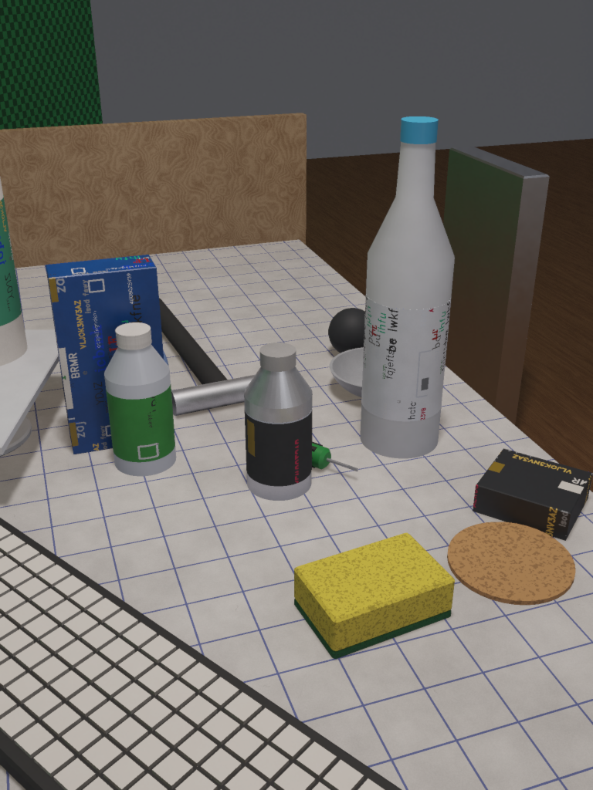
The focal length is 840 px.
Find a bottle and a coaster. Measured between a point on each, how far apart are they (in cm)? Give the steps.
Bottle: at (278, 427), depth ≈ 69.5 cm
Coaster: at (511, 563), depth ≈ 64.7 cm
Gap in the image plane ≈ 20.8 cm
Depth gap = 69.5 - 64.7 = 4.8 cm
Distance = √(gap in the image plane² + depth gap²) = √(20.8² + 4.8²) = 21.3 cm
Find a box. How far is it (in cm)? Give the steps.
Location: (533, 493)
Opposite edges: (482, 476), (582, 508)
Size in the image = √((582 - 482)² + (508 - 476)²) = 105 px
Actual size ≈ 8.5 cm
Distance from the camera = focal length · actual size / size in the image = 840 · 8.5 / 105 = 68.0 cm
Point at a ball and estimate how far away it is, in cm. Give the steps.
Location: (347, 329)
Opposite edges: (346, 308), (346, 350)
Size in the image = 350 - 308 = 42 px
Actual size ≈ 4.8 cm
Distance from the camera = focal length · actual size / size in the image = 840 · 4.8 / 42 = 96.0 cm
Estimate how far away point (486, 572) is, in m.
0.638
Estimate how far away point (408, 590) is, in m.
0.574
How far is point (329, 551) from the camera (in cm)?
66.6
